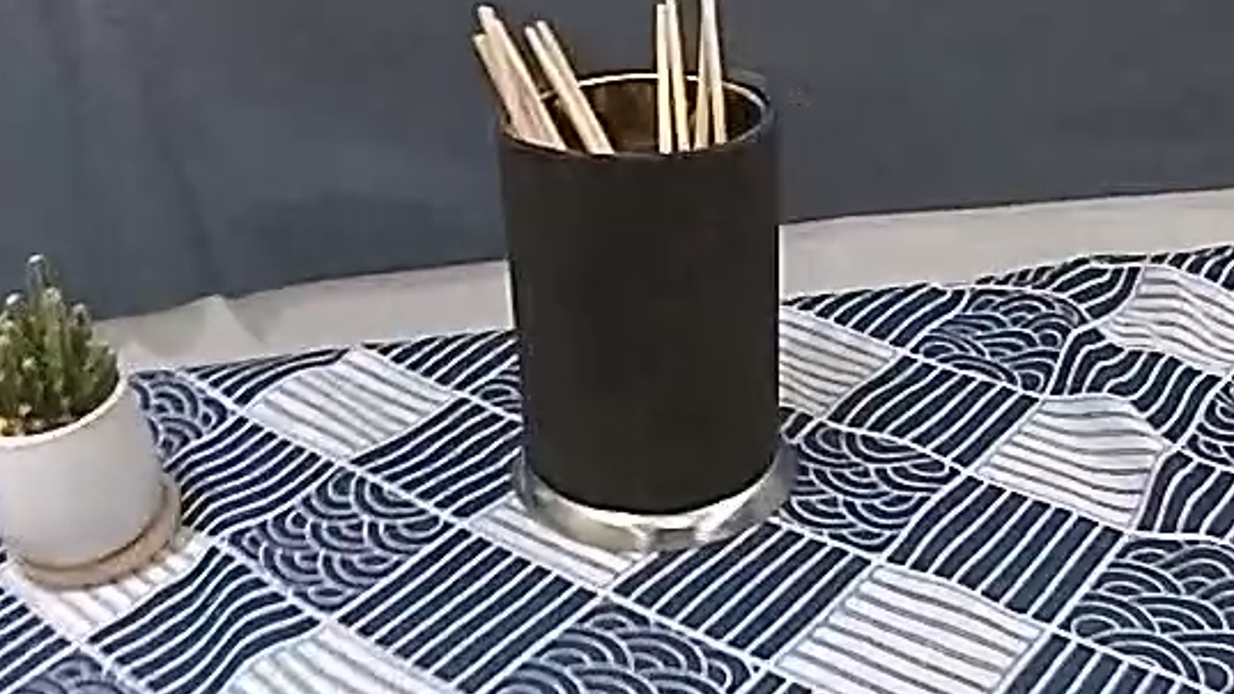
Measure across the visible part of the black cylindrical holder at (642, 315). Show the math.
True size ~ 9.8 cm
Opposite edges: (515, 328), (774, 310)
Apparent size = sqrt((774 - 515)**2 + (328 - 310)**2) = 260 px
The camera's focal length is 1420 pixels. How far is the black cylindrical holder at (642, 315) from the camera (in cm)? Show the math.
Depth = focal length * true size / apparent size = 1420 * 9.8 / 260 = 53.5 cm
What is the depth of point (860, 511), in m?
0.58
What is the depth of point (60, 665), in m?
0.50
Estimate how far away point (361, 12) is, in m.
0.66
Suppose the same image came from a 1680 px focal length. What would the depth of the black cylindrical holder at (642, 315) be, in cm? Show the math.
Depth = focal length * true size / apparent size = 1680 * 9.8 / 260 = 63.3 cm
